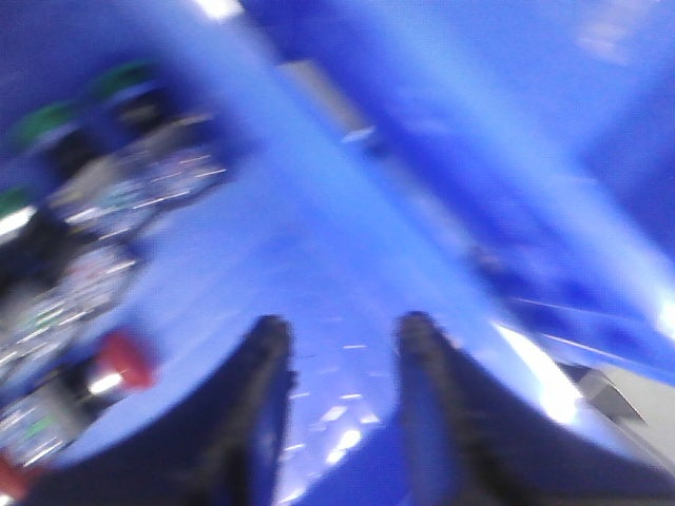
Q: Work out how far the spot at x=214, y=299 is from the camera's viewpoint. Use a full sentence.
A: The distance between the lens and the spot at x=214, y=299 is 11.9 in.
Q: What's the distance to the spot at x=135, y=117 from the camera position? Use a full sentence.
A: Measured from the camera, the spot at x=135, y=117 is 10.4 in away.
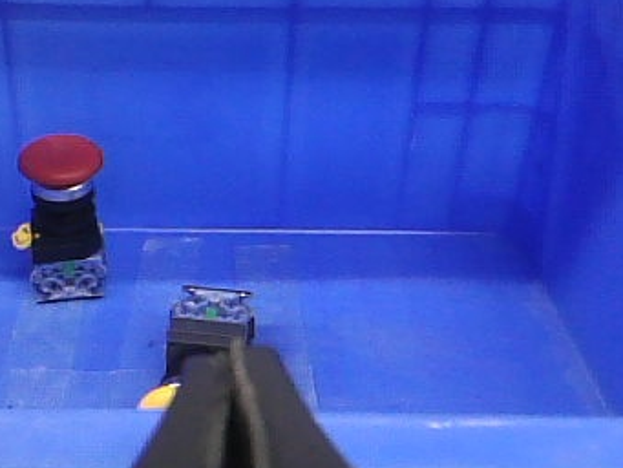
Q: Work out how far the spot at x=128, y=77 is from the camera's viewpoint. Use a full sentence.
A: The distance between the lens and the spot at x=128, y=77 is 15.8 in.
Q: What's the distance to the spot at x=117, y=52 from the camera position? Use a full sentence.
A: Measured from the camera, the spot at x=117, y=52 is 15.5 in away.
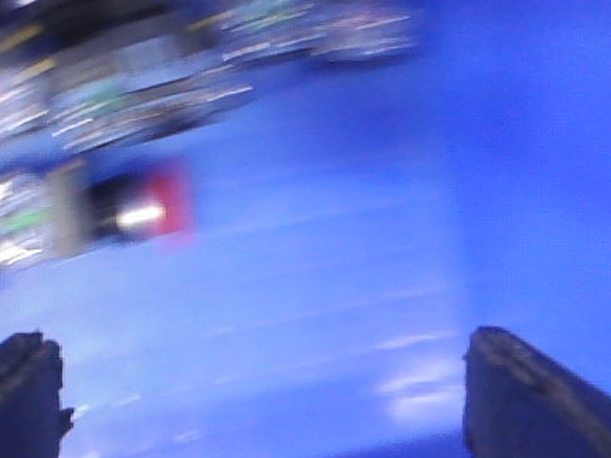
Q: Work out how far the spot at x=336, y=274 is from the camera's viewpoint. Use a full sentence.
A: The distance between the lens and the spot at x=336, y=274 is 11.7 in.
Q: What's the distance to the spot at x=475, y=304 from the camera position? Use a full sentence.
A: Measured from the camera, the spot at x=475, y=304 is 12.1 in away.
